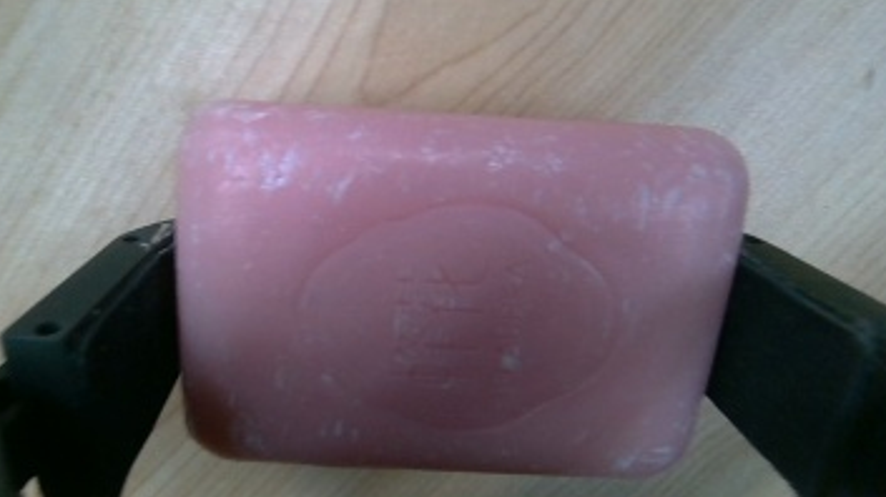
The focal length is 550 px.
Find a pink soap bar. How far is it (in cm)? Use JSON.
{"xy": [458, 272], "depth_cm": 6.9}
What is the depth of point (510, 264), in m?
0.069
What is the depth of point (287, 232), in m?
0.068
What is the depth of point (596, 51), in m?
0.091
